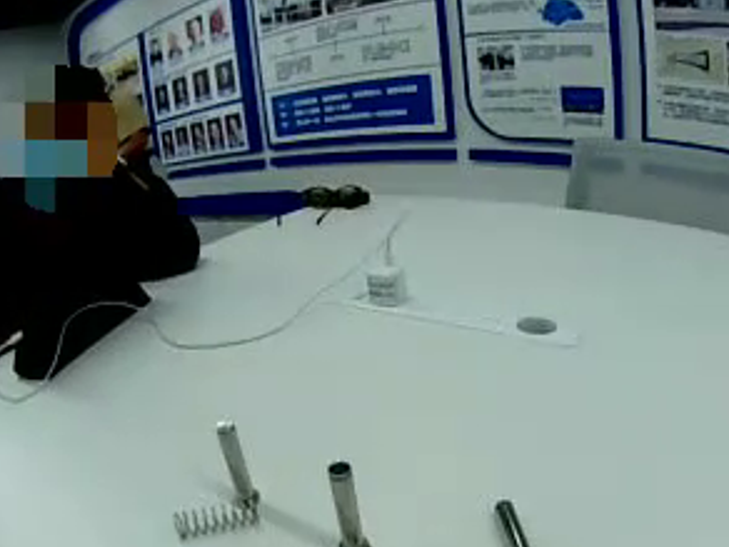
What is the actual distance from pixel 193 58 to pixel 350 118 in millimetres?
1349

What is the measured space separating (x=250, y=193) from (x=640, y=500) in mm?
3263

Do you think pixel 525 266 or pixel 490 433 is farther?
pixel 525 266

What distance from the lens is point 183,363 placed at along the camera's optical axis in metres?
0.509

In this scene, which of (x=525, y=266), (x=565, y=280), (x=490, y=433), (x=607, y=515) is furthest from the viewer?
(x=525, y=266)

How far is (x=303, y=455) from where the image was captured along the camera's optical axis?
1.123ft

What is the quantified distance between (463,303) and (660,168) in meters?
0.668

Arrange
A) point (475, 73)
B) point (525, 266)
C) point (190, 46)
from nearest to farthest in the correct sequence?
point (525, 266) < point (475, 73) < point (190, 46)

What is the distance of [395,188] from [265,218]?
3.322 feet

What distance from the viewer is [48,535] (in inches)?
10.92

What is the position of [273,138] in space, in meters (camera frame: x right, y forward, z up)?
(-0.539, 3.058, 0.823)

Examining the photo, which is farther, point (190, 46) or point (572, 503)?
point (190, 46)

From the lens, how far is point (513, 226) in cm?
90.3

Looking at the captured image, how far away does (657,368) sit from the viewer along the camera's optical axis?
1.315ft

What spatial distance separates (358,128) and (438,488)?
2552mm

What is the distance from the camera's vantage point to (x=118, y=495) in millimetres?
315

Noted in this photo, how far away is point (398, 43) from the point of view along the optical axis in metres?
2.374

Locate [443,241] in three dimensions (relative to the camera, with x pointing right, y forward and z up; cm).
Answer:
(12.3, 82.9, 5.3)

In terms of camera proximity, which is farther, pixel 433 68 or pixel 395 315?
pixel 433 68

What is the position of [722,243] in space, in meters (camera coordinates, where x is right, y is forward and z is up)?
(0.626, 0.778, 0.088)

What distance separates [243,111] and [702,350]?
308.9 centimetres

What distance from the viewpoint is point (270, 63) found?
2.862 m

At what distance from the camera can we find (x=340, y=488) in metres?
0.235
